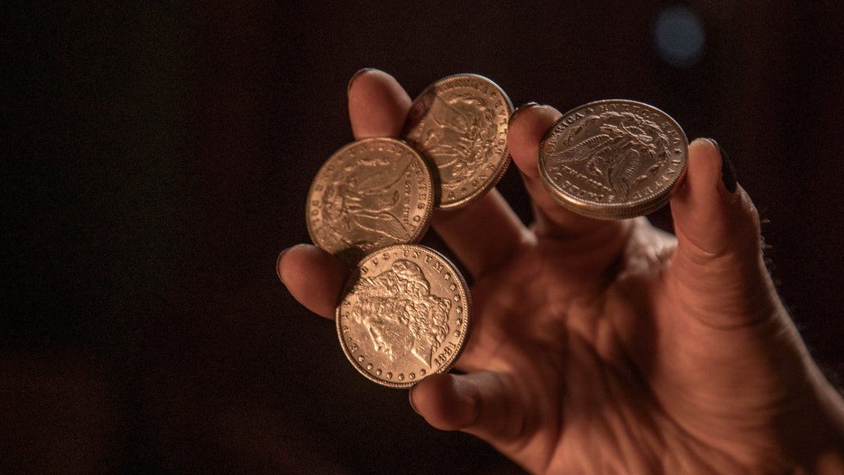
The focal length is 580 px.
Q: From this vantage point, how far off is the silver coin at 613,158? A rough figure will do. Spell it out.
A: one hundred forty-nine millimetres
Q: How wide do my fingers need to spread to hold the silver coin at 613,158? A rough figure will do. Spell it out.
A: thirty-eight millimetres
